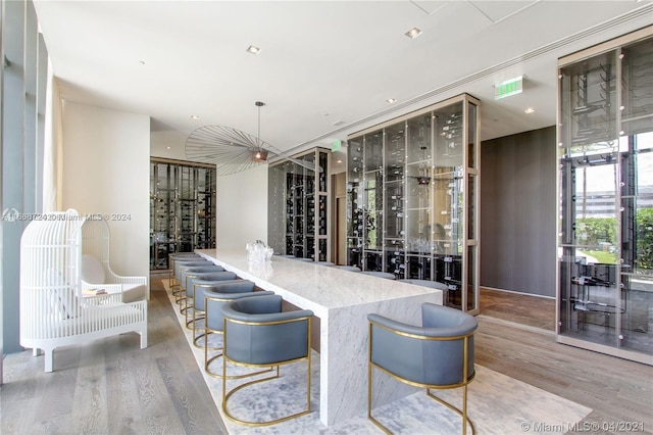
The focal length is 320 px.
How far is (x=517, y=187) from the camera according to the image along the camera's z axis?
6.95 metres

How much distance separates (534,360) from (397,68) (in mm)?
3860

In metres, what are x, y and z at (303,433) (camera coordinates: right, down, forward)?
(-0.16, 1.47, 2.15)

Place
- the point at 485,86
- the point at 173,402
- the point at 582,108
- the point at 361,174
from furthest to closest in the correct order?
the point at 361,174
the point at 485,86
the point at 582,108
the point at 173,402

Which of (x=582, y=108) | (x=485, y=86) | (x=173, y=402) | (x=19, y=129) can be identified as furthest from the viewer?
(x=485, y=86)

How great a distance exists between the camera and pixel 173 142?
8273mm

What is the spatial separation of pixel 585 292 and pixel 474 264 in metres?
1.47

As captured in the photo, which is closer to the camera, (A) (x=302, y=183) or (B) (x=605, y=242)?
(B) (x=605, y=242)

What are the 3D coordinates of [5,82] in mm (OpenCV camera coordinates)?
(-3268, -1377, 3227)

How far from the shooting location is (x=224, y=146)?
4.84 metres

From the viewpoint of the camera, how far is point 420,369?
1.93m

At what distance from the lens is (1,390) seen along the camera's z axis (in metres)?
2.71

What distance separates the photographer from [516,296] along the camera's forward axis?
21.5ft

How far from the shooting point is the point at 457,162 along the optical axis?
5.21m

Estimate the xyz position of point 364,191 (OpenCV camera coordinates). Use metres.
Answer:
(0.86, -0.59, 7.13)

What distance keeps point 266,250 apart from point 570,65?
4.74 meters

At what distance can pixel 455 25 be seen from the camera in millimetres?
3307

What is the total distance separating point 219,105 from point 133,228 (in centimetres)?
283

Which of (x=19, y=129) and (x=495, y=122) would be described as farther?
(x=495, y=122)

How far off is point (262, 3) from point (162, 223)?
8.61 m

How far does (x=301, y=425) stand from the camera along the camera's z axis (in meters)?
2.24

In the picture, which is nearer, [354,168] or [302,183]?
[354,168]

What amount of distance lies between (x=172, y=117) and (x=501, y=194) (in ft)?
23.9
